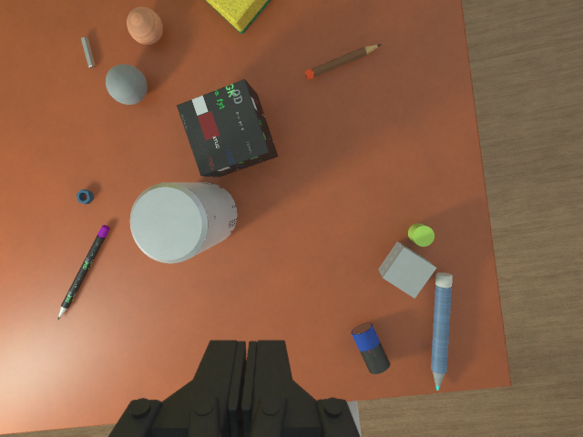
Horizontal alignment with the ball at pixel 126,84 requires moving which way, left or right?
The ball at pixel 126,84? left.

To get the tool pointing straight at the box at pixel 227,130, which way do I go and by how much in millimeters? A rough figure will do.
Slide 44 millimetres left and 20 millimetres up.

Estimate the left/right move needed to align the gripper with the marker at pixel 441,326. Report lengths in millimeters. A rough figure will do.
It's 184 millimetres right.

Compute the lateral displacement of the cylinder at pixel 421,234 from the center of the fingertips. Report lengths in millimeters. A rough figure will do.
That's 156 millimetres right.

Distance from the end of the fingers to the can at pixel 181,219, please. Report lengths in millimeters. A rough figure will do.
About 228 millimetres.

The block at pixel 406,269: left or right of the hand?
Easy: right.

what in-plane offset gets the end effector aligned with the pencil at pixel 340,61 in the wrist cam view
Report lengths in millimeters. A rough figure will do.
73 millimetres right and 81 millimetres up in the gripper frame.

